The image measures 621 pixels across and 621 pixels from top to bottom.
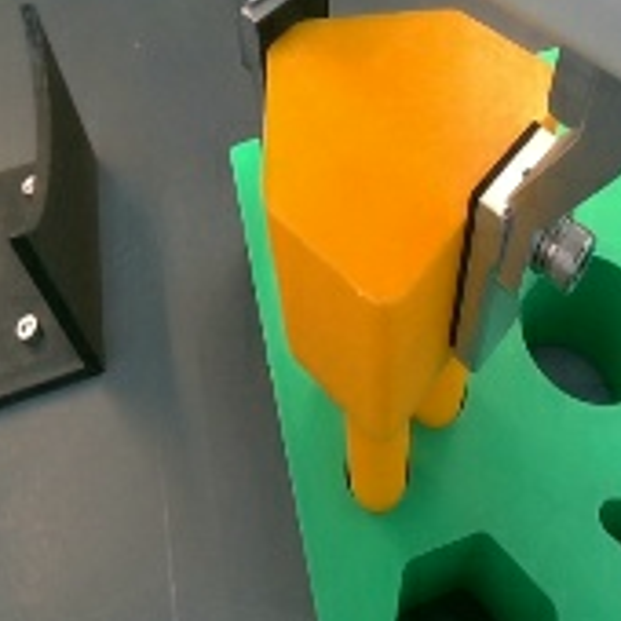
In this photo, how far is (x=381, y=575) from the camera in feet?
0.579

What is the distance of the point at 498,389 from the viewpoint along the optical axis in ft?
0.662

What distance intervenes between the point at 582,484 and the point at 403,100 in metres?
0.120

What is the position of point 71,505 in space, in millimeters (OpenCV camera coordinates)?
(-104, 64, 253)

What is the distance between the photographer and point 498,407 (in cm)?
19.9

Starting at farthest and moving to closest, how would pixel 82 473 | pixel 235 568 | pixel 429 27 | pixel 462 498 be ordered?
pixel 82 473 → pixel 235 568 → pixel 462 498 → pixel 429 27

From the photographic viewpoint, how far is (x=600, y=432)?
190 millimetres

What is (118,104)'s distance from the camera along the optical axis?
0.371m

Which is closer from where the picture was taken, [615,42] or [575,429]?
[615,42]

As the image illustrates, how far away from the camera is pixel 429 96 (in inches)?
4.92

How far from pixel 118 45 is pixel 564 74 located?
1.199ft

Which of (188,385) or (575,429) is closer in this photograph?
(575,429)

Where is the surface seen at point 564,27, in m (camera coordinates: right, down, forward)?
(0.032, -0.027, 0.071)

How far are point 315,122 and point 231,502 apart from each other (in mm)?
157

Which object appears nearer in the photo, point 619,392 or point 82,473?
point 619,392

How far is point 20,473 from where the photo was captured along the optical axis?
0.262 m

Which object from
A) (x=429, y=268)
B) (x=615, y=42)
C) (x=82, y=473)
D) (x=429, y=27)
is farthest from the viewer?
(x=82, y=473)

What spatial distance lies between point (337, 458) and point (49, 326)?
17.1 cm

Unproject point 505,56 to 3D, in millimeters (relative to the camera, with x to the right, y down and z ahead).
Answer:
(45, -44, 130)

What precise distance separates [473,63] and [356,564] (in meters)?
0.116

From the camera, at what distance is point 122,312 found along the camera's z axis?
0.298 m

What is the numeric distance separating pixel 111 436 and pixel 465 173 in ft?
0.677

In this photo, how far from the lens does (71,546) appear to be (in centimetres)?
24.4
